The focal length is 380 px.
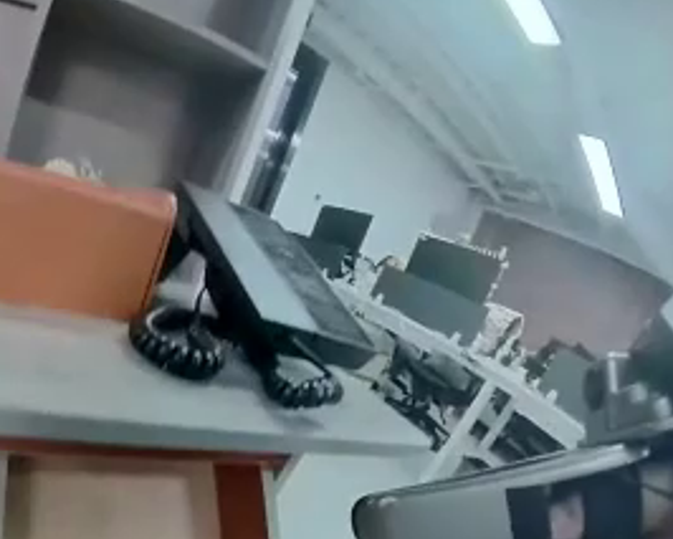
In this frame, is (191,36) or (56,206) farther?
(191,36)

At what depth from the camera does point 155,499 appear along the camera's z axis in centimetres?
21.5

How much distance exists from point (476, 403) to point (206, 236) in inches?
90.07

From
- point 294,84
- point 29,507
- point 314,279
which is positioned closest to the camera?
point 29,507

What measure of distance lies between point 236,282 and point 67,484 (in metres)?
0.175

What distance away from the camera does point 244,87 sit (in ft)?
1.585

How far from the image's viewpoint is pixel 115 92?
453 millimetres

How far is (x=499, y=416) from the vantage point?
3811mm

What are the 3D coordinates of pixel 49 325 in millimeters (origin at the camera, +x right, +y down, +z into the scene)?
(-136, 20, 149)

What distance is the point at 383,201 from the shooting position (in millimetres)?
4533

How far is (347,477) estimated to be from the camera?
1894mm

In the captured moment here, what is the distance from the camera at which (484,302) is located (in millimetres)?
2344

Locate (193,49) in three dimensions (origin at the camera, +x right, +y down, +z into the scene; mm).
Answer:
(-143, -272, 436)

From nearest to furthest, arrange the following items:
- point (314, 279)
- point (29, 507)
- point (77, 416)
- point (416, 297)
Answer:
point (77, 416)
point (29, 507)
point (314, 279)
point (416, 297)

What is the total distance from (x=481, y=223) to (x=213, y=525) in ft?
19.203

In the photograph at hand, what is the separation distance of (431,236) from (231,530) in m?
2.616

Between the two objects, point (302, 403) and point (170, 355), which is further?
point (302, 403)

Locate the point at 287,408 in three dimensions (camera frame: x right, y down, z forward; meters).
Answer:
(-0.022, 0.070, 0.191)

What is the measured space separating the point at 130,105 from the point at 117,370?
0.461m

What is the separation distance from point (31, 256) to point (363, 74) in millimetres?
4157

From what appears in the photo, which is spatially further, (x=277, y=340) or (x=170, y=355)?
(x=277, y=340)

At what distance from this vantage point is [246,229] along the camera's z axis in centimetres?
32.5

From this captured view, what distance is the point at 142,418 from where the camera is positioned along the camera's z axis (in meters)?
0.114
